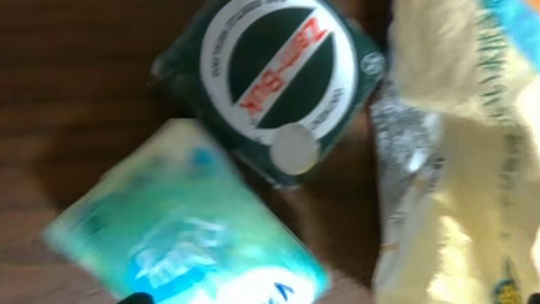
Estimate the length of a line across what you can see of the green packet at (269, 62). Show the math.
Actual span ≈ 6.1 cm
Endpoints: (207, 3), (342, 131)
Span in pixels = √((342 − 207)² + (131 − 3)²) = 186 px
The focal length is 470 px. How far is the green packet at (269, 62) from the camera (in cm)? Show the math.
Distance = focal length × actual span ÷ span in pixels = 470 × 6.1 ÷ 186 = 15.4 cm
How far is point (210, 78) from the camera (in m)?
0.149
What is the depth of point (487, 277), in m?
0.144
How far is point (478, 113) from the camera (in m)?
0.139
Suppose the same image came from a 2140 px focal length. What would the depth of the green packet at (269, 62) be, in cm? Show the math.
Distance = focal length × actual span ÷ span in pixels = 2140 × 6.1 ÷ 186 = 70.2 cm
